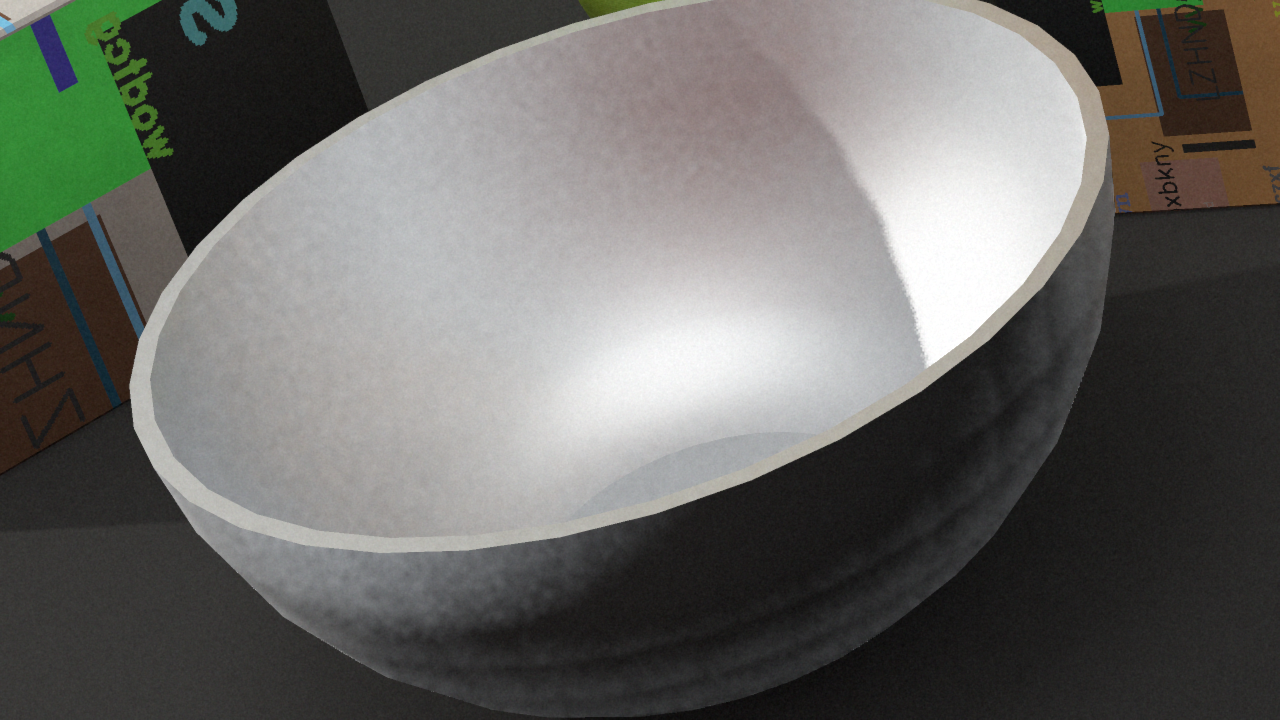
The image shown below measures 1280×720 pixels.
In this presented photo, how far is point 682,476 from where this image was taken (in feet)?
1.785

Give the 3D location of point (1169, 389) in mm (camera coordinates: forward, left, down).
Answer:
(534, -77, 4)

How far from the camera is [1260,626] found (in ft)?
1.581

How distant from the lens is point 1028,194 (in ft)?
1.720

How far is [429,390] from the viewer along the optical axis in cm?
55.3

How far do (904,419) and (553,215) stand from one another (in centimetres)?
12.8

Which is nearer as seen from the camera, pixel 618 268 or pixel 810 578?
pixel 810 578

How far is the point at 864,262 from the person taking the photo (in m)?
0.551

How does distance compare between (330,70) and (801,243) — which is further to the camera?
(330,70)

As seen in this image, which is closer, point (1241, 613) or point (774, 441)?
point (1241, 613)

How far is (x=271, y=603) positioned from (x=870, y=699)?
81 millimetres

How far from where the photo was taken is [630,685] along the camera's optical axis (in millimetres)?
468

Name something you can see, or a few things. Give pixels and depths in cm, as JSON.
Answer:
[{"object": "bowl", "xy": [644, 347], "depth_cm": 56.1}]

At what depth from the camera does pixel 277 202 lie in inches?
21.38

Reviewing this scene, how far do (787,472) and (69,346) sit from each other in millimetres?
202

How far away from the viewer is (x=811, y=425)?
1.788 ft

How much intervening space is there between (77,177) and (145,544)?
6.4 cm

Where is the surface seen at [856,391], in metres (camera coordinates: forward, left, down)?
(0.546, -0.032, 0.005)
